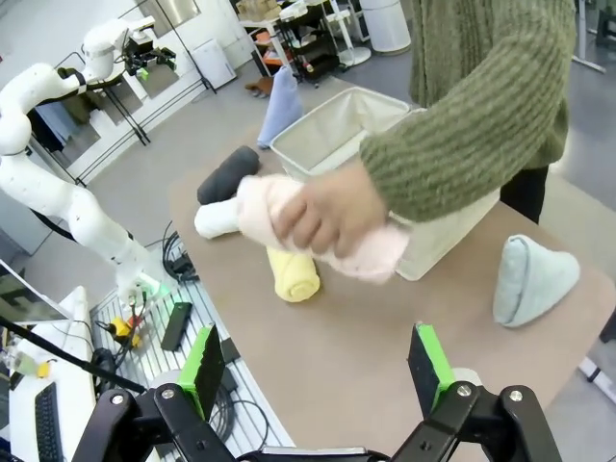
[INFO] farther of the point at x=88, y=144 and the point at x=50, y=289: the point at x=88, y=144
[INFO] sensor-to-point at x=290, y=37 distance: 2.84m
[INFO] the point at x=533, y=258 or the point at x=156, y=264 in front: the point at x=533, y=258
